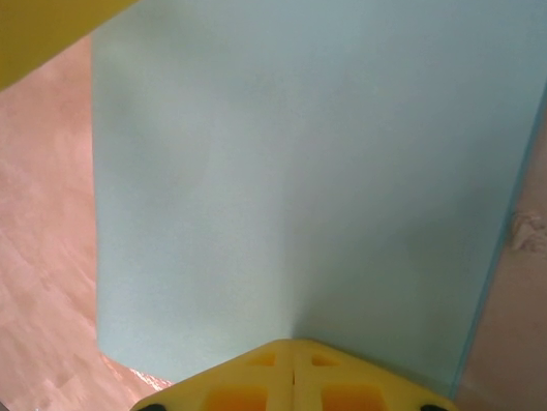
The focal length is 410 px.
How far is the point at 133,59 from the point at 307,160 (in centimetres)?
4.9

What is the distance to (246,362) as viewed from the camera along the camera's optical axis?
0.257ft

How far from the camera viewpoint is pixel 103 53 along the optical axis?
0.326ft

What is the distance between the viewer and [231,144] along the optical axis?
8.5 cm

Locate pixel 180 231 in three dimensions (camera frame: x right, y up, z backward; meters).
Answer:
(-0.023, -0.006, -0.102)

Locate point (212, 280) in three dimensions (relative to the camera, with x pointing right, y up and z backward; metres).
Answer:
(-0.015, -0.018, -0.100)

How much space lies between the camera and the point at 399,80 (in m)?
0.062

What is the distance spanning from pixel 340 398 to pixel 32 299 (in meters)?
0.149

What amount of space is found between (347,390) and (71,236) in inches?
4.14

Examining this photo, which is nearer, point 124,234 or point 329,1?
point 329,1

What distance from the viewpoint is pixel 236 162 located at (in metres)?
0.086

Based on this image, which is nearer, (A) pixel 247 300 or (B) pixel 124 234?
(A) pixel 247 300

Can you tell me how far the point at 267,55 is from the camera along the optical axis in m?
0.074

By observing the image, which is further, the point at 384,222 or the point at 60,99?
the point at 60,99

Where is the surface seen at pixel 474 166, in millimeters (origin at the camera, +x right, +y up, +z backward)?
(30, 6, -60)

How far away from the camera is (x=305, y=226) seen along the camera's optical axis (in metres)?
0.080

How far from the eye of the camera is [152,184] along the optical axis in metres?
0.103

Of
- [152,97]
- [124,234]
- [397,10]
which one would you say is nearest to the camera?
[397,10]

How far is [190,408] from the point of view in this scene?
63 millimetres

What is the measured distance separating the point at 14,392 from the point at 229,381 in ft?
0.687

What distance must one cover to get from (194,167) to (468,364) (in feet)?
0.222

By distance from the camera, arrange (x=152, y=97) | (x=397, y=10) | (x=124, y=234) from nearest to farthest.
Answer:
(x=397, y=10)
(x=152, y=97)
(x=124, y=234)
